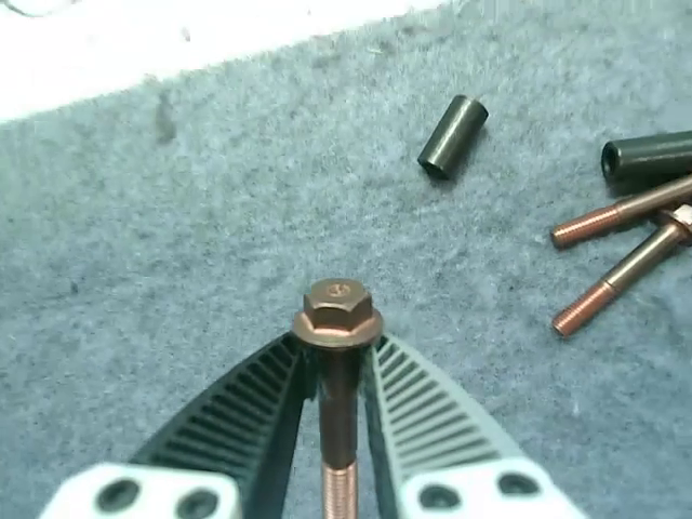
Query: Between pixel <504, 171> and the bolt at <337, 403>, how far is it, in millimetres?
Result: around 153 millimeters
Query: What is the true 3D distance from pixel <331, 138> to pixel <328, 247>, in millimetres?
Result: around 53 millimeters
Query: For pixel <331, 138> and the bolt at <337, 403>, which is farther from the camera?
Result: pixel <331, 138>
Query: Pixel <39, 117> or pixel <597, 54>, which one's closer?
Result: pixel <597, 54>
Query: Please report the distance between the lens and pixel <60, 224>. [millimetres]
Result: around 257 millimeters
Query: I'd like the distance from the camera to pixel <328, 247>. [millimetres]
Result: around 235 millimeters
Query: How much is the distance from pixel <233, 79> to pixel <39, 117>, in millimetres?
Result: around 110 millimeters
